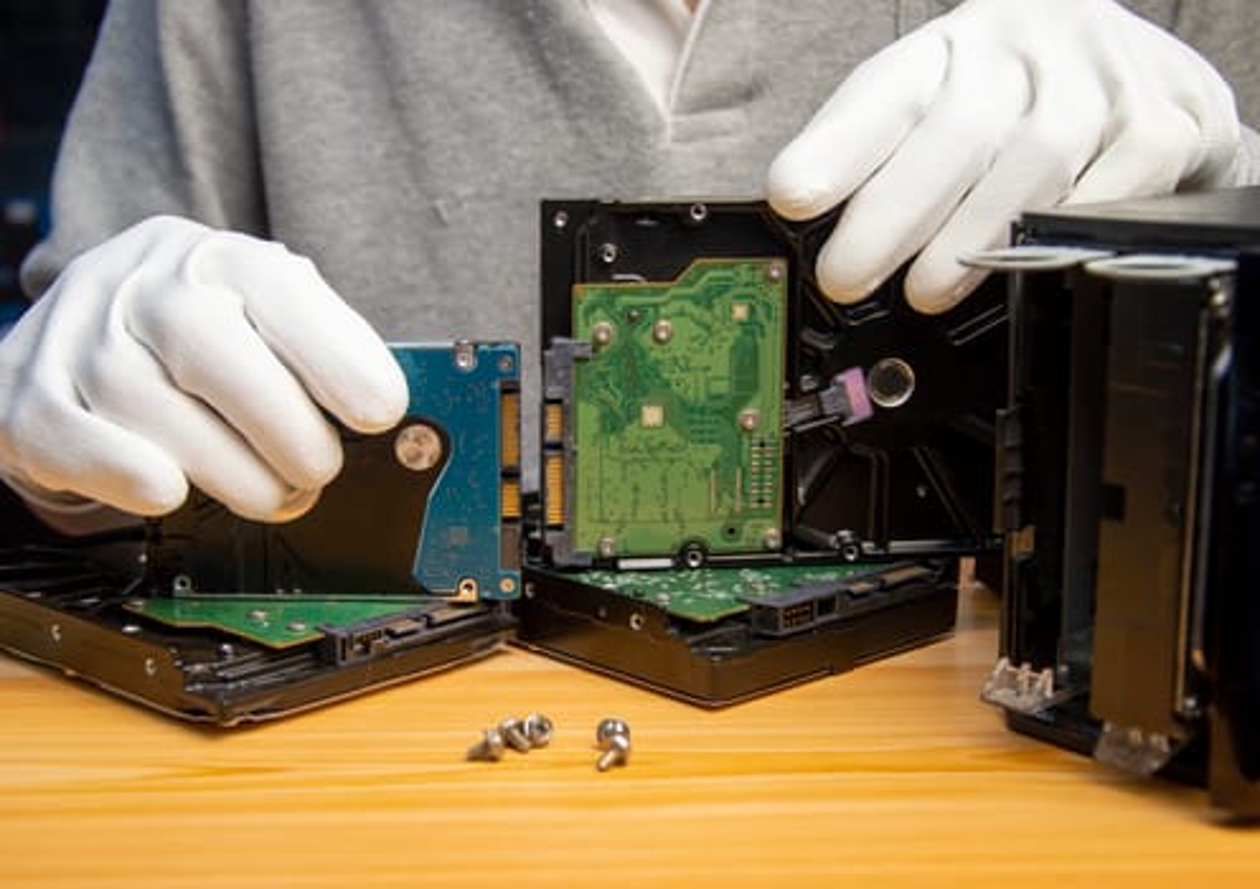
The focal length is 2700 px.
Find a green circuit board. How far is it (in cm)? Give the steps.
Pixel: (720, 585)
Edge pixels: (570, 577), (877, 572)
Size in the image = √((877 − 570)² + (577 − 572)²) = 307 px
Real size ≈ 8.5 cm
Distance from the camera = focal length × real size / size in the image = 2700 × 8.5 / 307 = 74.8 cm
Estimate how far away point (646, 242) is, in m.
0.76
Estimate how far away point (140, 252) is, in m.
0.77
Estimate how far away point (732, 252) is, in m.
0.77
